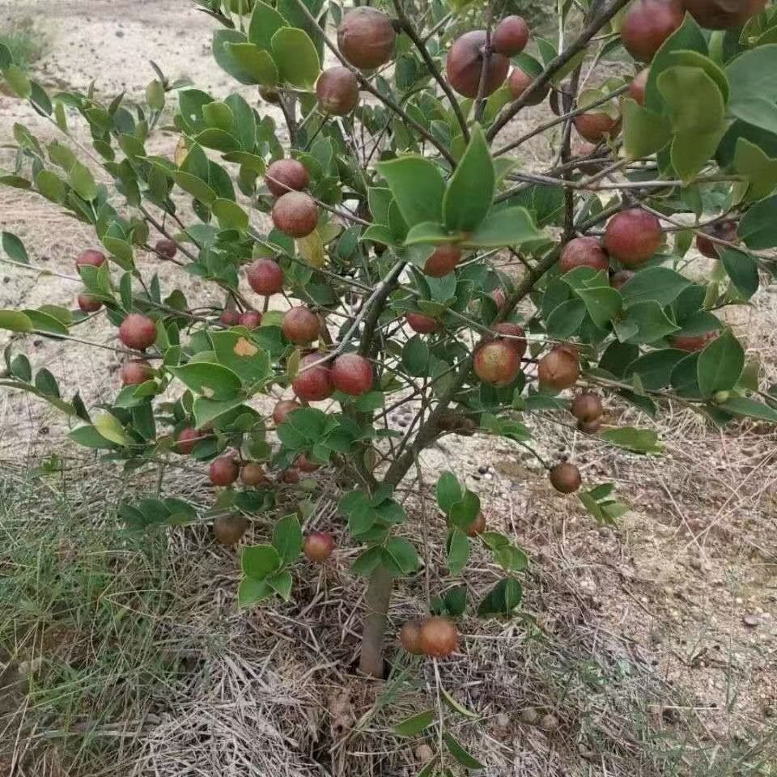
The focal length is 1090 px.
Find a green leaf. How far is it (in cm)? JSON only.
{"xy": [470, 187], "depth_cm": 50.4}
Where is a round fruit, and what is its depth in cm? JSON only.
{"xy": [473, 65], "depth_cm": 68.3}
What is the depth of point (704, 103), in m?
0.50
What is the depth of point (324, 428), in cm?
80.8
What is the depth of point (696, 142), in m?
0.53
